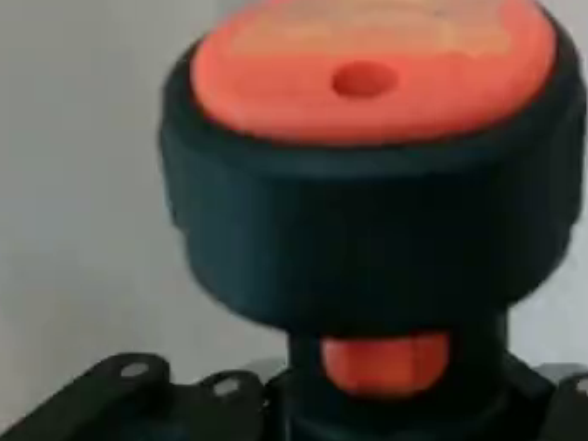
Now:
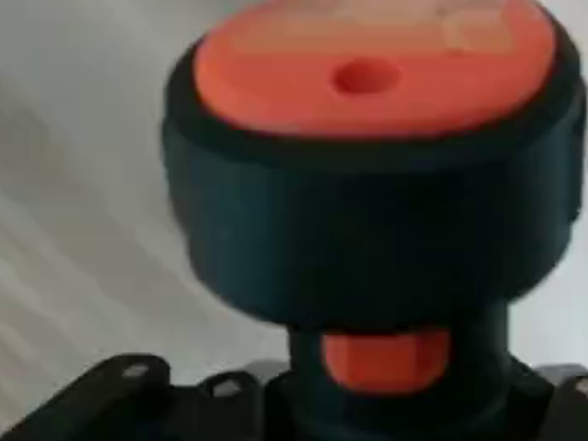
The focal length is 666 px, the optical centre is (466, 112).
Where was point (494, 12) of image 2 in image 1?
moved
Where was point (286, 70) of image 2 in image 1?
moved
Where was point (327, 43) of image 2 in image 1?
moved
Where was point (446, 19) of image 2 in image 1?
moved
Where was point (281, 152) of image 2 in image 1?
on the gripper
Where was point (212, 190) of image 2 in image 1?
on the gripper
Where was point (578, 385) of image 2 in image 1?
on the gripper
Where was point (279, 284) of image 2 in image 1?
on the gripper
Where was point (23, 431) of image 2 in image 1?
on the gripper
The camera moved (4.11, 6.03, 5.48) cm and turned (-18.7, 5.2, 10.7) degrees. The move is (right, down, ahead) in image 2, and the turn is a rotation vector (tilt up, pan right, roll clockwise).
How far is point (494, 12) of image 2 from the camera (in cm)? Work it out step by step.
Same point in image 1: it moved, so can't triangulate
Depth by eye ≈ 9.4 cm
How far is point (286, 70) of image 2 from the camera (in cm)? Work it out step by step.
Same point in image 1: it moved, so can't triangulate
Depth by eye ≈ 7.9 cm
